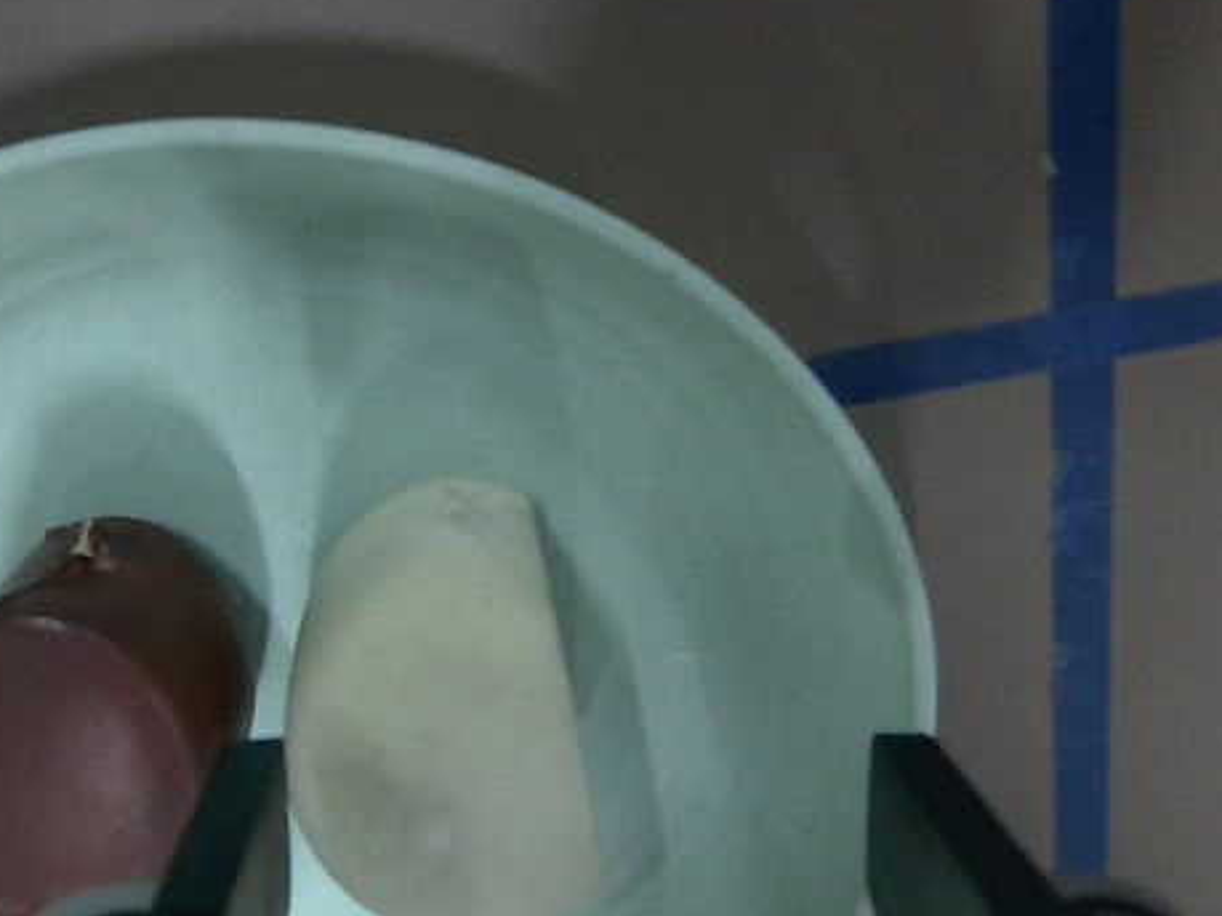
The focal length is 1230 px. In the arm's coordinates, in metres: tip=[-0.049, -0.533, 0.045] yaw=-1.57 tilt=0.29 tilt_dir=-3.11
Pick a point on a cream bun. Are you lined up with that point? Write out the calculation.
Cream bun: pixel (432, 746)
Going straight down, the gripper lands at: (567, 734)
Offset right in the picture ≈ -0.018 m
Offset up in the picture ≈ 0.003 m
Picture right, in the arm's axes = (cos(yaw), sin(yaw)) = (cos(-1.57), sin(-1.57)) = (0.001, -1.000)
Picture up, in the arm's axes = (-sin(yaw), cos(yaw)) = (1.000, 0.001)
Move = offset right × picture right + offset up × picture up = -0.018 × (0.001, -1.000) + 0.003 × (1.000, 0.001) = (0.003, 0.018) m
Goal = tip + move = (-0.049, -0.533) + (0.003, 0.018) = (-0.046, -0.515) m
Length of the move = √(0.003² + 0.018²) = 0.018 m
Lined up (within 0.02 m)? 0.018 < 0.02, so yes
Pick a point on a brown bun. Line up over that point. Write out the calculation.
Brown bun: pixel (75, 773)
Going straight down, the gripper lands at: (567, 734)
Offset right in the picture ≈ -0.066 m
Offset up in the picture ≈ 0.000 m
Picture right, in the arm's axes = (cos(yaw), sin(yaw)) = (cos(-1.57), sin(-1.57)) = (0.001, -1.000)
Picture up, in the arm's axes = (-sin(yaw), cos(yaw)) = (1.000, 0.001)
Move = offset right × picture right + offset up × picture up = -0.066 × (0.001, -1.000) + 0.000 × (1.000, 0.001) = (0.000, 0.066) m
Goal = tip + move = (-0.049, -0.533) + (0.000, 0.066) = (-0.049, -0.467) m
Length of the move = √(0.000² + 0.066²) = 0.066 m
Lined up before moving (within 0.02 m)? 0.066 ≥ 0.02, so no
